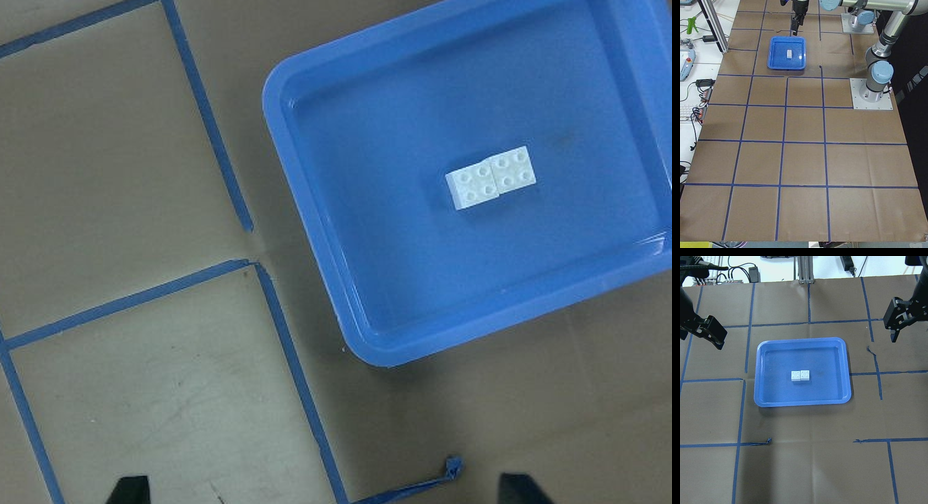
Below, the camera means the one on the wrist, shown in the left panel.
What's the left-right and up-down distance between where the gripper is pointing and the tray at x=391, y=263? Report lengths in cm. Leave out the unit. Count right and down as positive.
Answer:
[7.9, -3.1]
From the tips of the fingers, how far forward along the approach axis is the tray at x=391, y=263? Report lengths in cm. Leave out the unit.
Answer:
34.2
